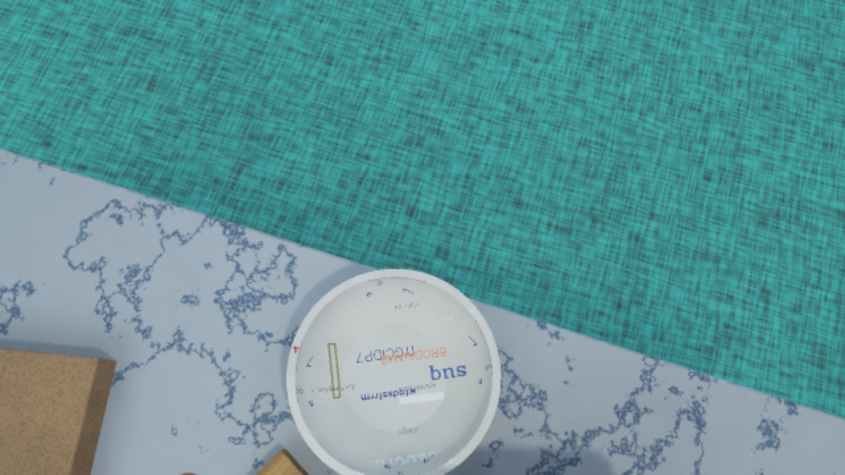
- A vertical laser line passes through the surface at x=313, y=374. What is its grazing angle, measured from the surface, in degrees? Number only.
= 44
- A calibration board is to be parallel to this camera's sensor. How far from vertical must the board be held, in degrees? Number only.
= 73
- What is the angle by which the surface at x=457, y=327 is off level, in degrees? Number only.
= 45
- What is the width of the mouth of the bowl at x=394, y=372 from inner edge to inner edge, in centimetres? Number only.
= 12.0
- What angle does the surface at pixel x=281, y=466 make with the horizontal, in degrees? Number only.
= 1
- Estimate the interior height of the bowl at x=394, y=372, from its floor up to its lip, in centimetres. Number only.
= 3.2
